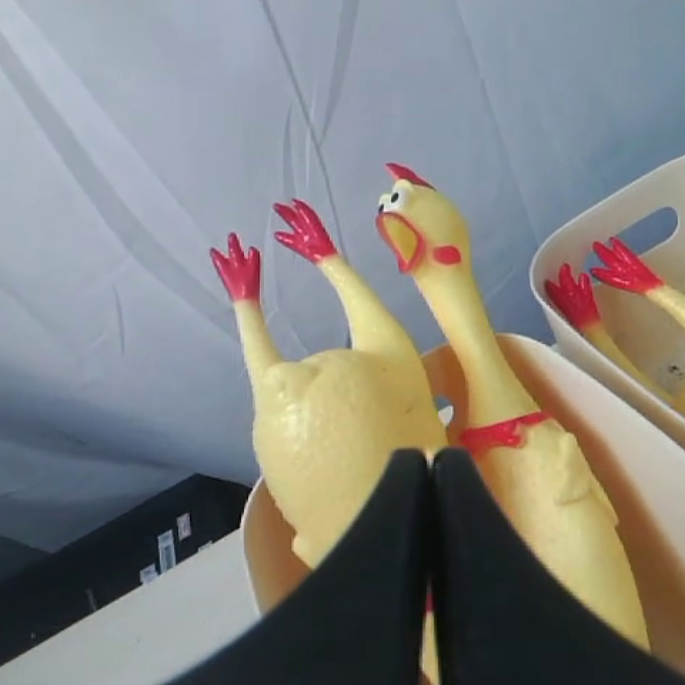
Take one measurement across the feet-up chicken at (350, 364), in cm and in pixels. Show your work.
Actual size ≈ 8.0 cm
Endpoints: (253, 402), (411, 341)
Apparent size = √((411 − 253)² + (402 − 341)²) = 169 px
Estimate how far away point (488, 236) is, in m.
0.64
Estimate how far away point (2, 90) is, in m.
0.46
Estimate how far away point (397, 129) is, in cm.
56.0
